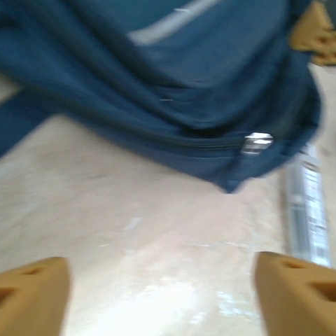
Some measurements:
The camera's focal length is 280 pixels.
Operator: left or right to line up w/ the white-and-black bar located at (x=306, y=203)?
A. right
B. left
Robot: A. right
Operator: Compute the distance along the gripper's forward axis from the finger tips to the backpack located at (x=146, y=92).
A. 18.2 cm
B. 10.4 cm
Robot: B. 10.4 cm
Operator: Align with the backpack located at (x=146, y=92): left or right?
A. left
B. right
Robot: A. left
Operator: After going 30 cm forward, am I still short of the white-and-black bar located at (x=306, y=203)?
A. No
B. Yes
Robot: A. No
